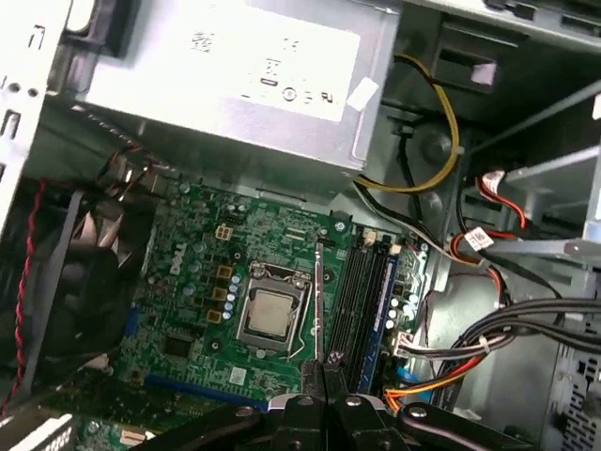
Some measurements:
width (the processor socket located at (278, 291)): 5 centimetres
